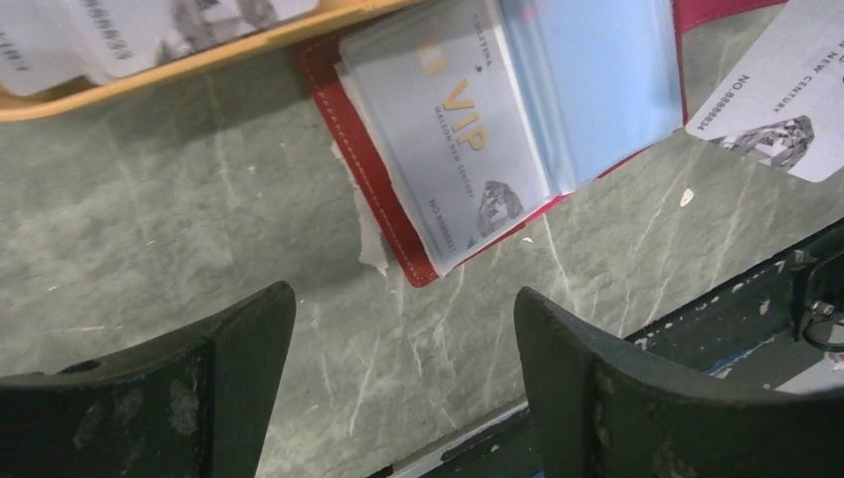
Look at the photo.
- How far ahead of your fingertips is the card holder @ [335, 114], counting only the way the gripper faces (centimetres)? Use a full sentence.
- Measured along the approach axis, the fingertips are short of the card holder @ [335, 114] by 5.0 cm.
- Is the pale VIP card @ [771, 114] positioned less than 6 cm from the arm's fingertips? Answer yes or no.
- no
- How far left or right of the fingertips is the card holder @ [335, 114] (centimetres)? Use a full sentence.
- Compared with the fingertips, the card holder @ [335, 114] sits off to the side by 2.4 cm left.
